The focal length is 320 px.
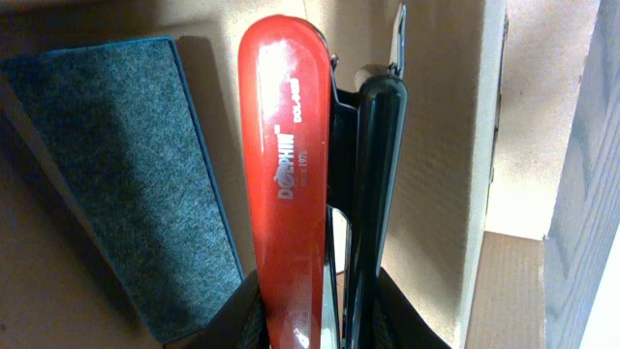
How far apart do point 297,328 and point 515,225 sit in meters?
0.213

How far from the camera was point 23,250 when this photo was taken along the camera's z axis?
0.108 metres

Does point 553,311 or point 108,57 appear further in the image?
point 553,311

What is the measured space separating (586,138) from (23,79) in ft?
1.138

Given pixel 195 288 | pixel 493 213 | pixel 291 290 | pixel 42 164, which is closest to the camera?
pixel 291 290

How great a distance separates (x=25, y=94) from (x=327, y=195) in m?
0.103

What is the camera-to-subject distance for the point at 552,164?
0.652ft

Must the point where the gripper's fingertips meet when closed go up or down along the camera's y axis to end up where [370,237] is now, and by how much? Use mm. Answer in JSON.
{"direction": "up", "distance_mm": 19}

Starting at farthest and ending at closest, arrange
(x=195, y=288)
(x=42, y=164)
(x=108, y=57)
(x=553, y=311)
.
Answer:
(x=553, y=311)
(x=195, y=288)
(x=42, y=164)
(x=108, y=57)

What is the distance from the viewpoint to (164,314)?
0.154 m

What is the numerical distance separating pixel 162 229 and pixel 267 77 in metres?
0.104

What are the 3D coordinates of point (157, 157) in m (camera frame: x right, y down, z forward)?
(-0.060, -0.007, 0.121)

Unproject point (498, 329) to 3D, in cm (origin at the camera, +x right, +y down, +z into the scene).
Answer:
(10.5, 8.7, 17.6)

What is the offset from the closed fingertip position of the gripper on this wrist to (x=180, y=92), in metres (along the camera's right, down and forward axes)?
(-0.047, -0.064, 0.019)

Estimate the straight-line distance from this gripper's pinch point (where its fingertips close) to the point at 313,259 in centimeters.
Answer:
2.5

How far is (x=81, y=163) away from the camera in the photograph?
113 millimetres

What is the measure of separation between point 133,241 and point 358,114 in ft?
0.380

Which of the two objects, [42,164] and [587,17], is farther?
[587,17]

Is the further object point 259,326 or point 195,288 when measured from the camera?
point 195,288

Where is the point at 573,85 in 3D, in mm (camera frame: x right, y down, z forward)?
(146, -50, 174)

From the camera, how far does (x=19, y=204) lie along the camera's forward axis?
11.2cm

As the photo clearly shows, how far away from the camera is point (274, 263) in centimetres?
7.5

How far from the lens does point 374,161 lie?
6.7cm

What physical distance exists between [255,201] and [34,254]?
99 mm

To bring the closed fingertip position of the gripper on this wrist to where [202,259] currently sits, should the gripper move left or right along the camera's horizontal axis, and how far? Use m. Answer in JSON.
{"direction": "left", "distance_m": 0.051}

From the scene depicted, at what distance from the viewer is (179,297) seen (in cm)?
15.3

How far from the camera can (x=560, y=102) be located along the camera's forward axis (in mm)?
181
